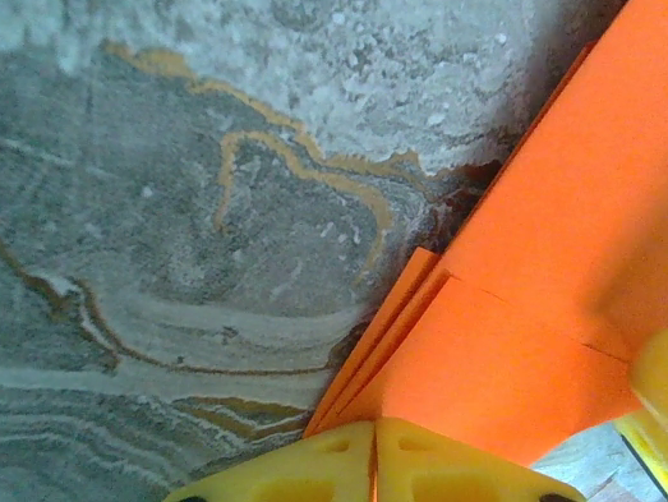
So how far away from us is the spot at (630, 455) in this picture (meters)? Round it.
0.19 meters

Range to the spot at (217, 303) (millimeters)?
64 millimeters

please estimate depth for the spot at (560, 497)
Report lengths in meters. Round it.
0.06 meters

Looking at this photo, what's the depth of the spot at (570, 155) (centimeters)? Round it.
9 centimeters

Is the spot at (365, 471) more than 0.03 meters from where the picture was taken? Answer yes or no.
yes

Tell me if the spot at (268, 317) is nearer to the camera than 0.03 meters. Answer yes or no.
no

